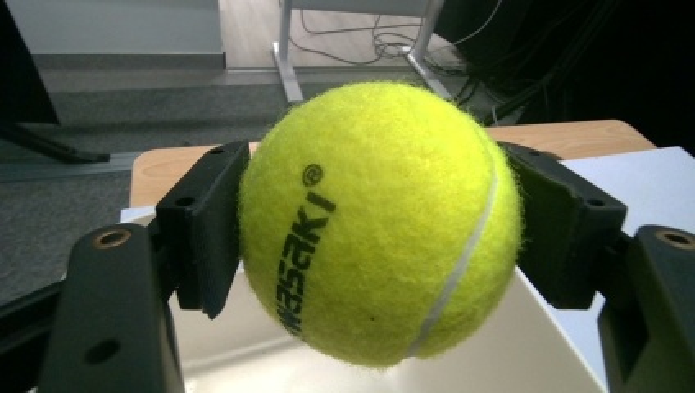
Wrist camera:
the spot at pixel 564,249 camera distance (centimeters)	8
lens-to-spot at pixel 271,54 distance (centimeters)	184
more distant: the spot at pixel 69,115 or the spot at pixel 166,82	spot at pixel 166,82
